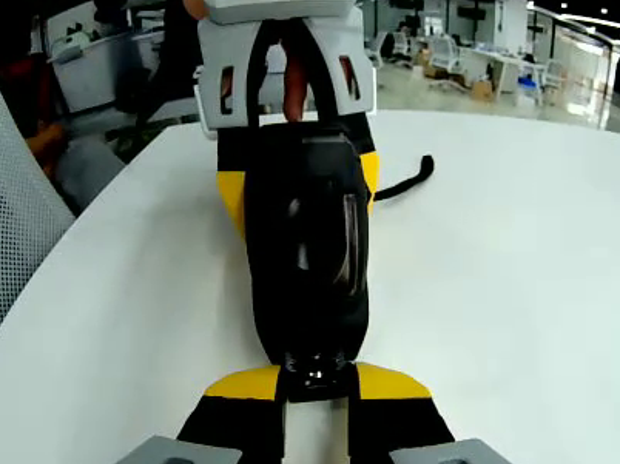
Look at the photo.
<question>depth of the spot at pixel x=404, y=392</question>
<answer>0.085 meters</answer>
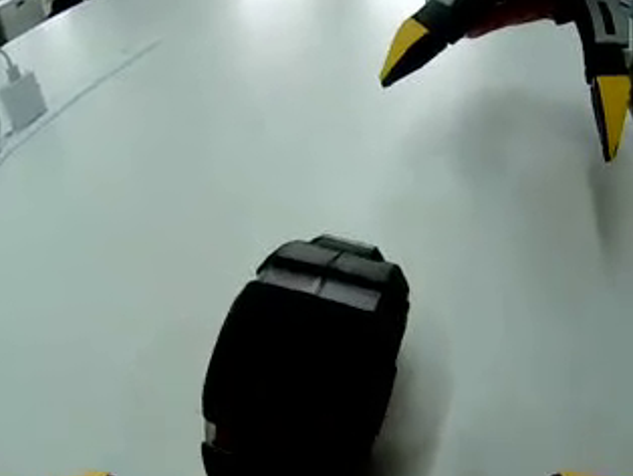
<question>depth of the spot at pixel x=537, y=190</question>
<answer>0.267 meters</answer>
